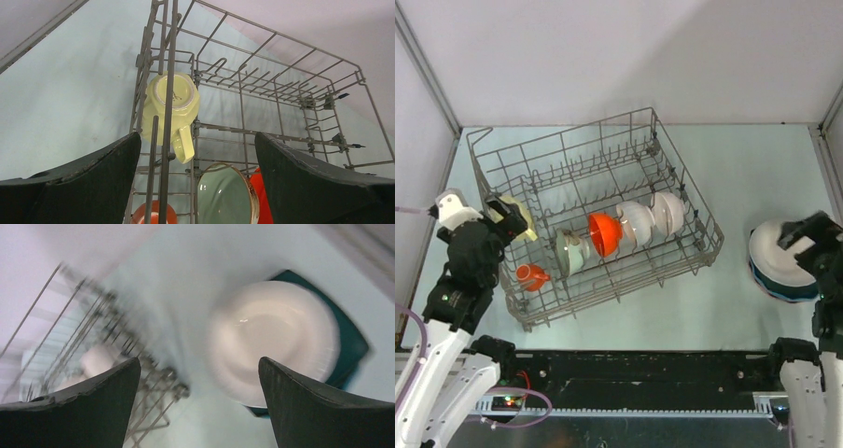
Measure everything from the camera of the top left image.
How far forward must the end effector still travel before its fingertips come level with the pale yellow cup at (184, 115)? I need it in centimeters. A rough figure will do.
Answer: 6 cm.
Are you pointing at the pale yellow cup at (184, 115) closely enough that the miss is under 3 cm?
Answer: No.
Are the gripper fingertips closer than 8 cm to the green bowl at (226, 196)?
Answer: No.
